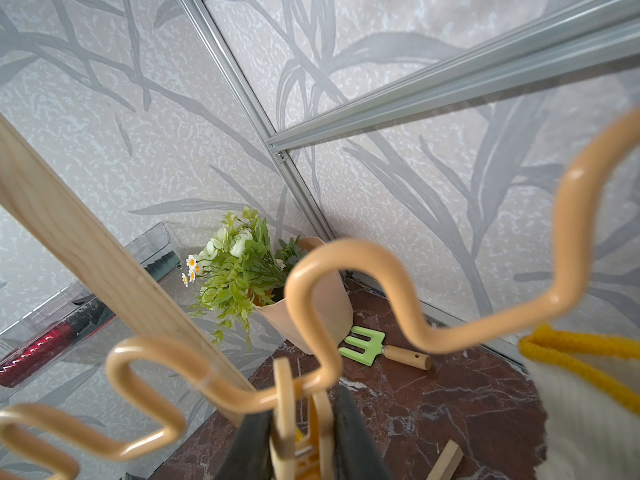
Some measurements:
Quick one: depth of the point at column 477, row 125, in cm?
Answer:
About 28.5 cm
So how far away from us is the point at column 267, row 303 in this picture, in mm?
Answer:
About 512 mm
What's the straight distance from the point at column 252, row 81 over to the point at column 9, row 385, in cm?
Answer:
About 65.9 cm
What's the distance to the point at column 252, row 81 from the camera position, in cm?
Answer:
About 55.8 cm
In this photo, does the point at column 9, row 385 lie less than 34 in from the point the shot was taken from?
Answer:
Yes
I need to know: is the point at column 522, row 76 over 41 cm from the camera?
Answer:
No
